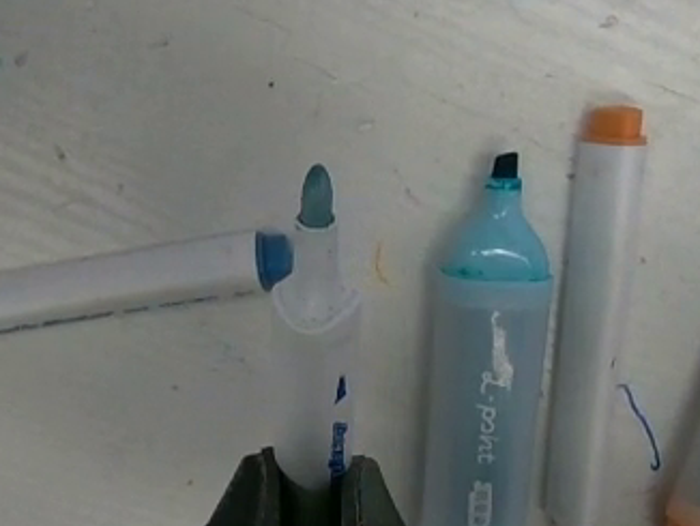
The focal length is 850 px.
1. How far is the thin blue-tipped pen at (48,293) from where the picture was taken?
185 mm.
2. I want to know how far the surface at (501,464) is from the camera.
180 mm from the camera.
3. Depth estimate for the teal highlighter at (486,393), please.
Close to 177 mm.
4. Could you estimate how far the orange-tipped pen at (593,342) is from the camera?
Estimated at 178 mm.
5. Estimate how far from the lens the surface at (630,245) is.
177 mm or so.
